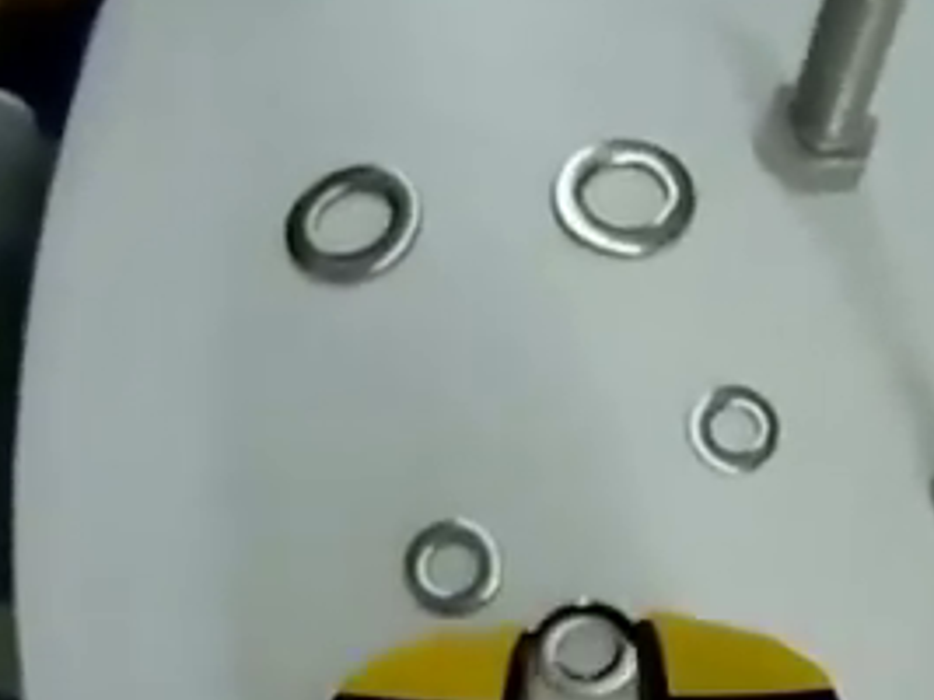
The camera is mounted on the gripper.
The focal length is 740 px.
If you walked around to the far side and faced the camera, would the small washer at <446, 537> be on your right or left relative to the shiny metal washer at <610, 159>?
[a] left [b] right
[b] right
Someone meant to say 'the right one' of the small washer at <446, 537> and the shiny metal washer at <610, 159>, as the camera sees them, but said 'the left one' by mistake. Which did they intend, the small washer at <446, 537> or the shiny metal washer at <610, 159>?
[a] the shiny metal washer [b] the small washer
[a] the shiny metal washer
